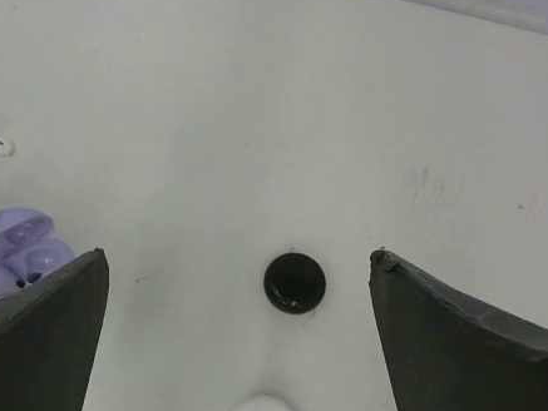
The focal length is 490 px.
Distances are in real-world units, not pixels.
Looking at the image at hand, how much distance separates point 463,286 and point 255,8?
0.352 meters

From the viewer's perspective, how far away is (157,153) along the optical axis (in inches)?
16.94

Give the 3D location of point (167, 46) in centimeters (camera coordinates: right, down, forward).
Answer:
(-10.8, -16.0, 48.6)

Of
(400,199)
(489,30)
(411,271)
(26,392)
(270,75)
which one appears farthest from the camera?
(489,30)

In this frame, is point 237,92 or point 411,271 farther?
point 237,92

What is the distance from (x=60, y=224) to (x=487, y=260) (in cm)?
36.4

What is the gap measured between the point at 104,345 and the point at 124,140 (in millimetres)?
179

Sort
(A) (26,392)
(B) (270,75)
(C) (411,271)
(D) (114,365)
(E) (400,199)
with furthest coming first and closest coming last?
(B) (270,75)
(E) (400,199)
(D) (114,365)
(C) (411,271)
(A) (26,392)

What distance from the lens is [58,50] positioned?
46.2cm

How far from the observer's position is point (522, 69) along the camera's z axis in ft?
1.819

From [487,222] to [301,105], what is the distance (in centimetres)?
20.3

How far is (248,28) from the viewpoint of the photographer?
0.516 m

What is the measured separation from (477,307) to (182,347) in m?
0.295

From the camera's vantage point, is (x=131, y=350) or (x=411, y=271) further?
(x=131, y=350)

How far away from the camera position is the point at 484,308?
3.95 inches

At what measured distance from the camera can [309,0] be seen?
1.799ft

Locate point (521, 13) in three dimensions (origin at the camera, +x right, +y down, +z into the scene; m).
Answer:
(0.282, -0.221, 0.574)

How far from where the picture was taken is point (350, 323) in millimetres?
392

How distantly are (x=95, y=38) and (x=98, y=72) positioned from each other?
0.044m

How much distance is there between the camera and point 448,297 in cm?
10.6

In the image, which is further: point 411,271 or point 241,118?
point 241,118

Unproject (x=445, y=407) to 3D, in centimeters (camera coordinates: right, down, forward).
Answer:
(3.3, 4.0, 9.7)

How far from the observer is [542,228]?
46.4cm
